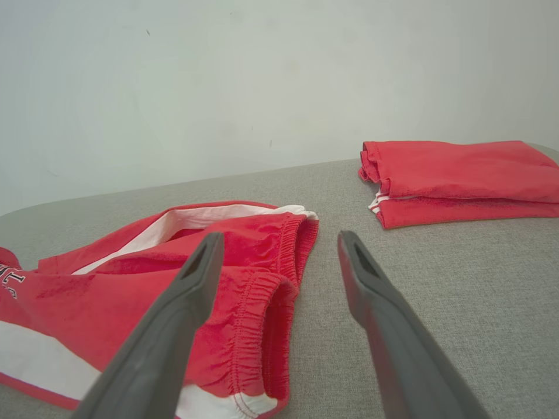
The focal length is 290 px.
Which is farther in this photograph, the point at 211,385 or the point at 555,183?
the point at 555,183

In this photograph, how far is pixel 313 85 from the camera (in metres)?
0.537

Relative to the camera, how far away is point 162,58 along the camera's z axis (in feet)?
1.781

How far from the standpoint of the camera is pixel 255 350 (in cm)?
15.7

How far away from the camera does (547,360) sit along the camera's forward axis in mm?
159

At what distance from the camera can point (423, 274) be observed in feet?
0.738

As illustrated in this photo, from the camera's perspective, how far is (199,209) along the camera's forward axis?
0.299 m

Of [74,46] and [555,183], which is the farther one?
[74,46]

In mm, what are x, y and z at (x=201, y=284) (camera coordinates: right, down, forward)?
(-22, 21, 82)

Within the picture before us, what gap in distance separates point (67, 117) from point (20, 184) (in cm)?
26.6

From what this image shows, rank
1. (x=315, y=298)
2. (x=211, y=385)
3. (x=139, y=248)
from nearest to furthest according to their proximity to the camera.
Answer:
(x=211, y=385)
(x=315, y=298)
(x=139, y=248)

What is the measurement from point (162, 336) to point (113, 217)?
40.2 centimetres

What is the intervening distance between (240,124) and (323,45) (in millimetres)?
215

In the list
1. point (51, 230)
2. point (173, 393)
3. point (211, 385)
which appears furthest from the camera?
point (51, 230)

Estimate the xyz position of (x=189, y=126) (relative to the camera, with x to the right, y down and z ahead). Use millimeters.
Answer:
(-188, -174, 606)

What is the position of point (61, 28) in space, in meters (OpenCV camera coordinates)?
(-0.412, -0.342, 0.535)

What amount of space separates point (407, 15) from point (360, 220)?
1.301ft

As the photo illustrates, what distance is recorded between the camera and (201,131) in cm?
60.8

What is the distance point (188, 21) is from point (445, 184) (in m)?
0.505

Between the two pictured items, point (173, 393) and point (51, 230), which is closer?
point (173, 393)

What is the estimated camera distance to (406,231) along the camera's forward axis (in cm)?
26.8

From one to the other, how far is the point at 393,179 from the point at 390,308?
236 millimetres

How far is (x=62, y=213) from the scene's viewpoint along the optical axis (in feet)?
1.561
